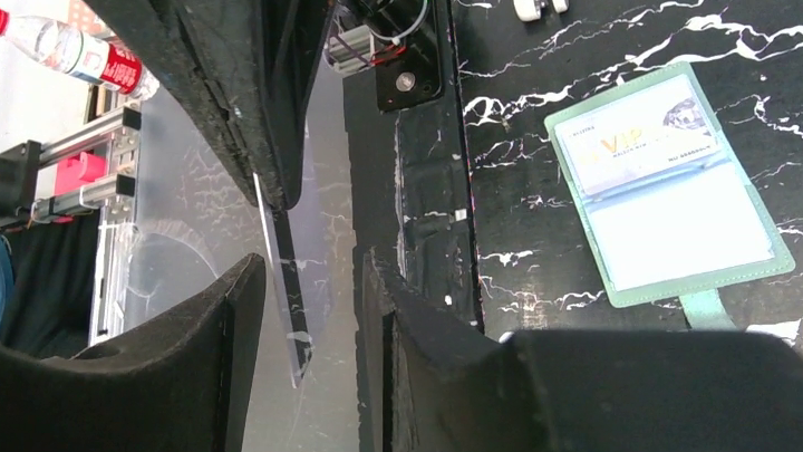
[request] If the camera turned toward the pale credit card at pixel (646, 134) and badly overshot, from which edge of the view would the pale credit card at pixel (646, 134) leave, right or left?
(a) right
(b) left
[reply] b
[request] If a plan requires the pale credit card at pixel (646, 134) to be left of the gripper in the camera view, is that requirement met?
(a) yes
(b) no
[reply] b
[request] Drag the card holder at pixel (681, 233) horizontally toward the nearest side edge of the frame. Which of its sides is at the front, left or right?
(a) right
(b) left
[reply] a
